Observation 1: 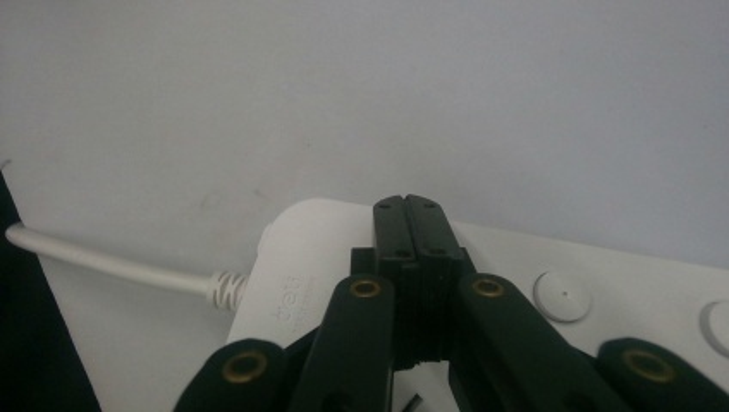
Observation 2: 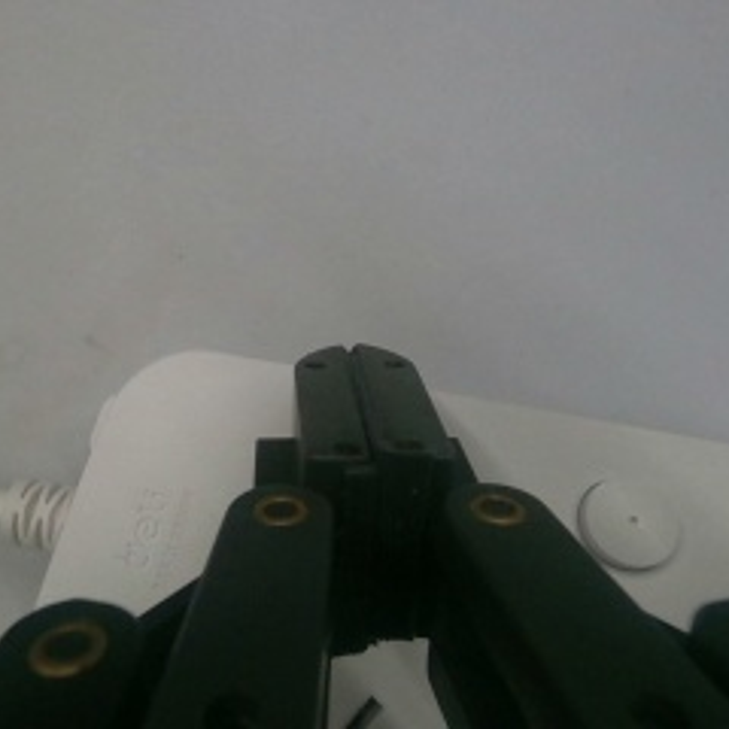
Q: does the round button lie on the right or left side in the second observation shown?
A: right
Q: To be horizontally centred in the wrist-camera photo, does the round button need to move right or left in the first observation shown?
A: left
